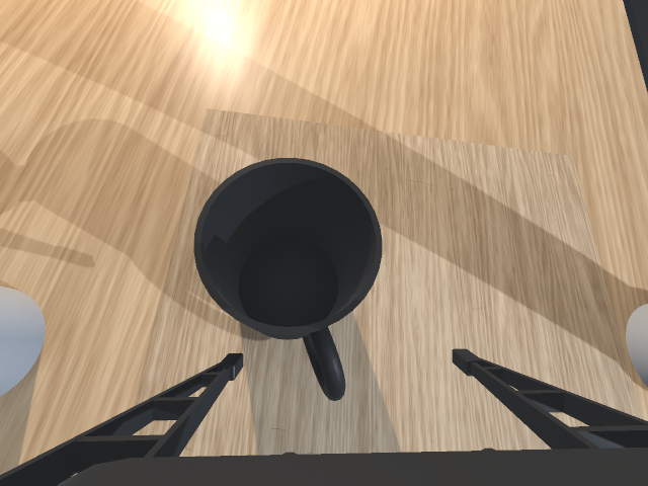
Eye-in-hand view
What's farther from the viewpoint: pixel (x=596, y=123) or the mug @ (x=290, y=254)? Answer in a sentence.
Of pixel (x=596, y=123) and the mug @ (x=290, y=254), the more distant from the viewpoint is pixel (x=596, y=123).
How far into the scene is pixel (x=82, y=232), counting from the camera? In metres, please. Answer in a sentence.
The range from the camera to pixel (x=82, y=232) is 0.235m.
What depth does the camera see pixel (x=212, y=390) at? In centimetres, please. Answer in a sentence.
The distance from the camera to pixel (x=212, y=390) is 10.7cm.
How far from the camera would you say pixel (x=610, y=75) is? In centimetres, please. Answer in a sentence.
Pixel (x=610, y=75) lies at roughly 37.5cm from the camera.
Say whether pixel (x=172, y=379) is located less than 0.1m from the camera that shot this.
No.
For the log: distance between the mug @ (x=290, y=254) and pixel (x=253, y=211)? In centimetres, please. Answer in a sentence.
Pixel (x=253, y=211) lies at a distance from the mug @ (x=290, y=254) of about 6.9cm.
